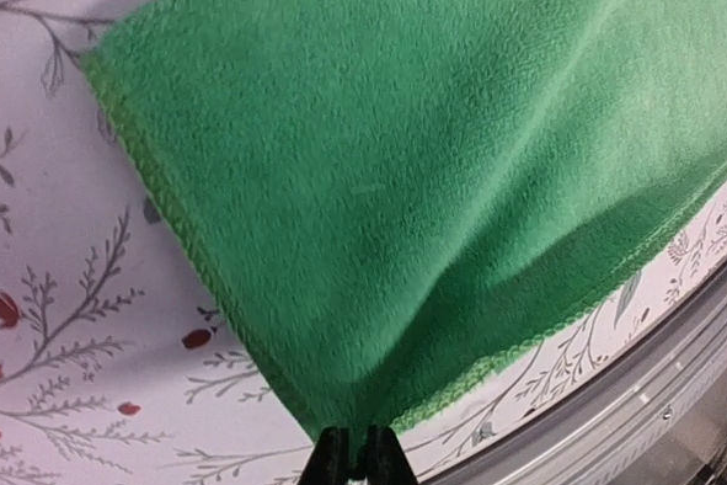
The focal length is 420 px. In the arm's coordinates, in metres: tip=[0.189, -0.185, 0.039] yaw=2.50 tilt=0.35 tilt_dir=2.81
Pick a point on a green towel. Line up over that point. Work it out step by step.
Green towel: at (407, 149)
Going straight down, the gripper lands at: (326, 376)
Error right in the image ≈ 0.026 m
Error up in the image ≈ 0.064 m
Image right, in the arm's axes = (cos(yaw), sin(yaw)) = (cos(2.50), sin(2.50)) = (-0.801, 0.598)
Image up, in the arm's axes = (-sin(yaw), cos(yaw)) = (-0.598, -0.801)
Move = error right × image right + error up × image up = 0.026 × (-0.801, 0.598) + 0.064 × (-0.598, -0.801) = (-0.059, -0.036) m
Goal = tip + move = (0.189, -0.185) + (-0.059, -0.036) = (0.130, -0.221) m
Length of the move = √((-0.059)² + (-0.036)²) = 0.069 m
Lined up to begin with (within 0.02 m)? 0.069 ≥ 0.02, so no
